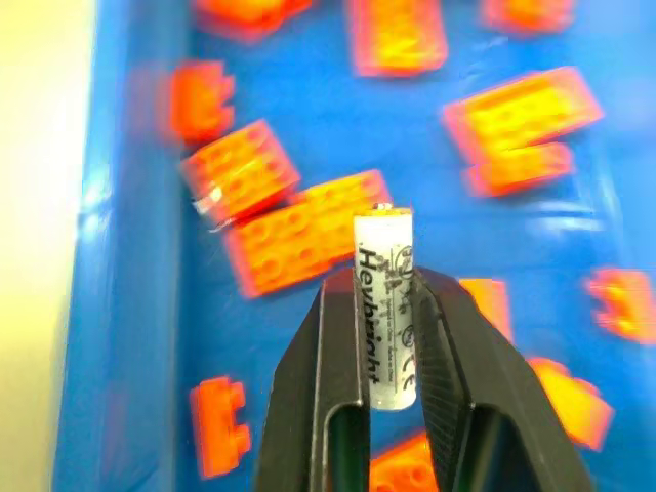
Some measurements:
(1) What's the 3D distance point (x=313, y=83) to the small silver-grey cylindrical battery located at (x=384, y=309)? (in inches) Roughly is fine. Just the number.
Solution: 5
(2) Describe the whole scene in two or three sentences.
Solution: Dark gripper fingers hold a small white cylinder printed with the word Heybright, which looks like a battery. Below it, orange and red toy bricks are scattered in a blue tray. The background is blurry, and a pale yellowish surface shows along the left side.
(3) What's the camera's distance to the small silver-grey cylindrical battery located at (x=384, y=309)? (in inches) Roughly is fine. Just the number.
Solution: 4
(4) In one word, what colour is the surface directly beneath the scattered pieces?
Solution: Blue
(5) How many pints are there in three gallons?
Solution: There are 24 pints in three gallons.
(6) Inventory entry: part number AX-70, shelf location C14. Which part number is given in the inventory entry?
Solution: AX-70
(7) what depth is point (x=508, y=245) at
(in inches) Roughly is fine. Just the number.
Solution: 6
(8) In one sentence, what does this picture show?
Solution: A gripper is holding a small white battery-like cylinder above a blue tray of orange and red toy bricks.
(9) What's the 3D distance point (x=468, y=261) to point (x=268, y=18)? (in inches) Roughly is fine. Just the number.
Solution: 5
